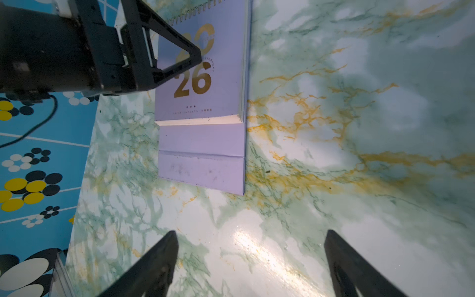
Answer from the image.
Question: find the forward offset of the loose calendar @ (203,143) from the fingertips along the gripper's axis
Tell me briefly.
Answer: 12.6 centimeters in the pointing direction.

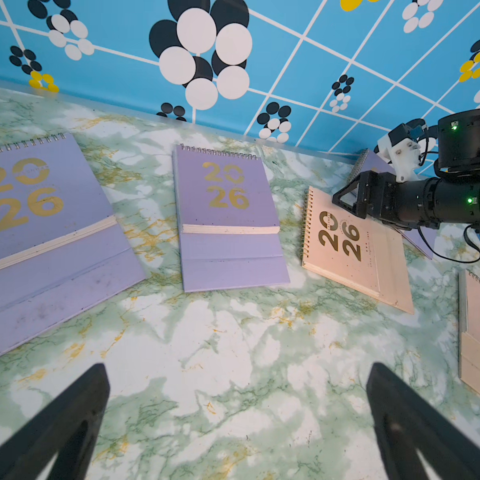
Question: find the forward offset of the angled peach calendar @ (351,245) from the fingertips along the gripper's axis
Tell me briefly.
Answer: 33.7 centimeters in the pointing direction.

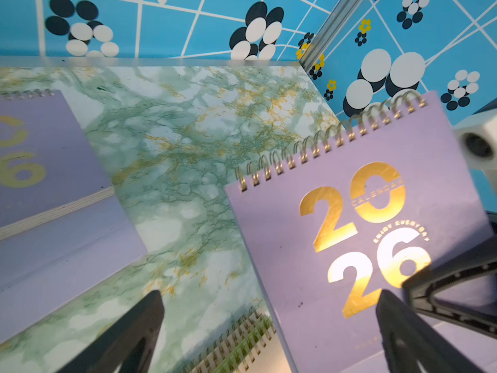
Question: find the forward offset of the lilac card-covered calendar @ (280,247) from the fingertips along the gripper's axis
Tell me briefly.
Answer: 4.6 centimeters in the pointing direction.

